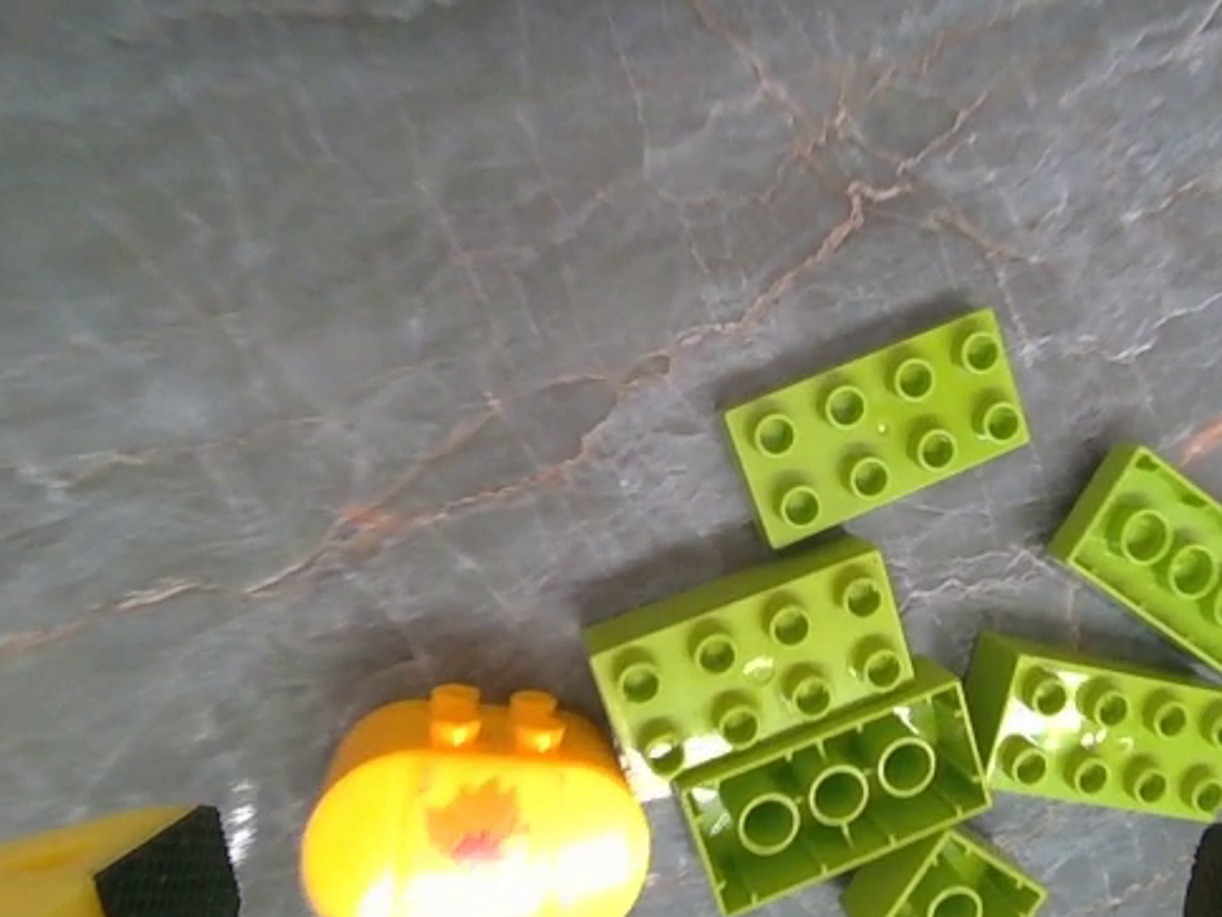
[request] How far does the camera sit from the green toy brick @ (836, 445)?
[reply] about 210 mm
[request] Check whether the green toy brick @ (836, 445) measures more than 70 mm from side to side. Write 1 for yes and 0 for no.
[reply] 0
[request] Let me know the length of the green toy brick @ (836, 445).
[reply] about 63 mm
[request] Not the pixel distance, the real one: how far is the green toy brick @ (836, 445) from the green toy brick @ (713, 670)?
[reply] about 54 mm
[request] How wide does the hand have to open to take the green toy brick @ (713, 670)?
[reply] about 34 mm
